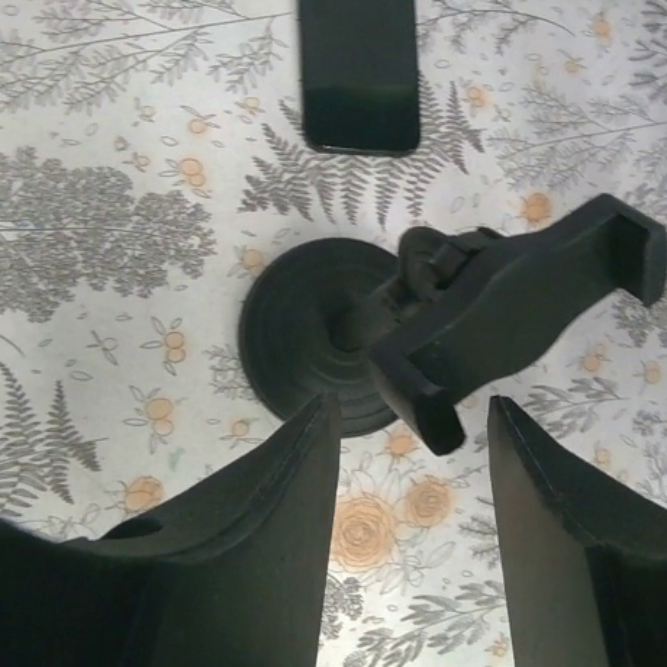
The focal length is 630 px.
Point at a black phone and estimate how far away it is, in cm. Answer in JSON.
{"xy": [357, 9], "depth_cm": 37.6}
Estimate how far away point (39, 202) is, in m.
0.318
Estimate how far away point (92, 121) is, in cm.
33.0
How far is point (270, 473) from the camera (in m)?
0.096
